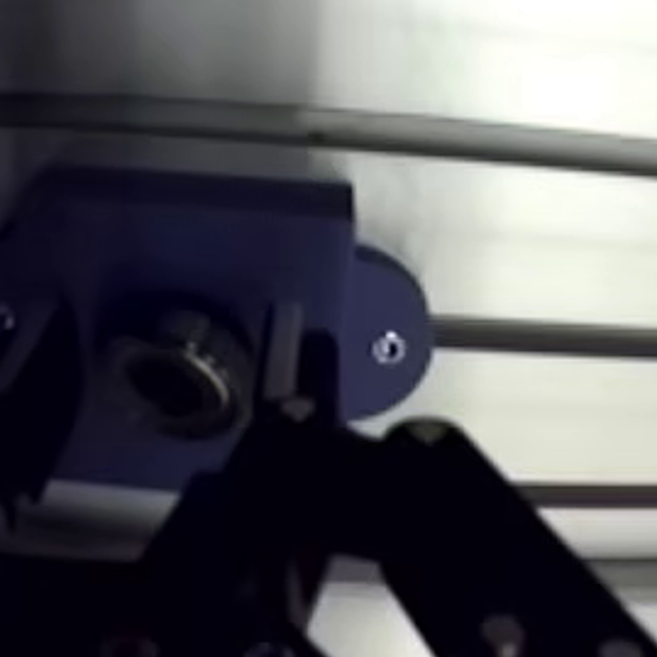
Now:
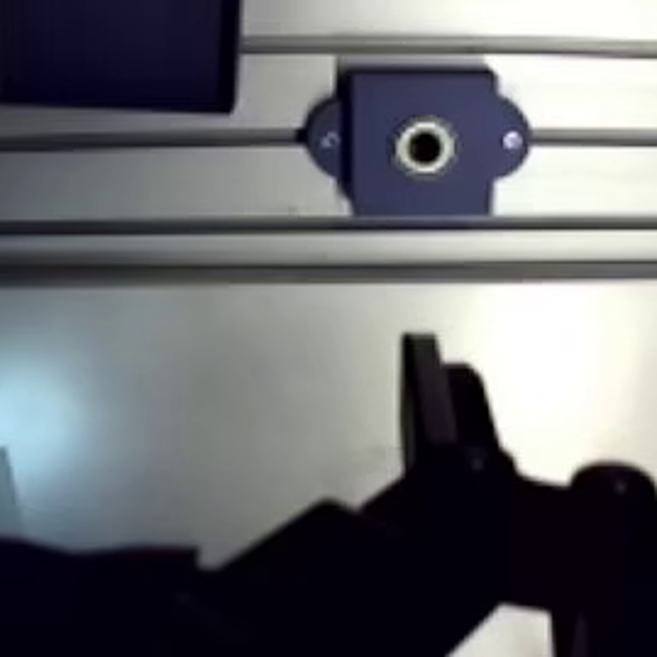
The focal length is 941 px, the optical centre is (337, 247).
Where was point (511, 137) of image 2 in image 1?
[391, 342]
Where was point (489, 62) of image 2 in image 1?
[356, 170]
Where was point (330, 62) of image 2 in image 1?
[12, 149]
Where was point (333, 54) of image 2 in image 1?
[18, 133]
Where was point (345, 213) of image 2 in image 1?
hidden
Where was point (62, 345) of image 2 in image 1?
out of view
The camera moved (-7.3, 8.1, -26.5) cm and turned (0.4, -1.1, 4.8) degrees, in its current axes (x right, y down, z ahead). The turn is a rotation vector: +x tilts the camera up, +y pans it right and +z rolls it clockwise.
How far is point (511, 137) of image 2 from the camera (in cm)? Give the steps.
Match in image 1: (391, 342)
Lens distortion: small
With the camera's turn undone = (391, 342) rotated by (-0.4, 1.1, -4.8) degrees = (417, 343)
Shift in y = 343 - 137 = 206 px
Pixels from centre = 343 - 247 = 96 px
Depth = (focal length · move down - pixels from centre · move ahead) / shift = (941 · 8.1 - 96 · (-26.5)) / 206 = (7622.1 - (-2544)) / 206 = 10166.1 / 206 = 49.4 cm
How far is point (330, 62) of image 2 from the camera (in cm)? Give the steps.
Match in image 1: (12, 149)
Lens distortion: too large to triangulate
Estimated depth ≈ 48.5 cm
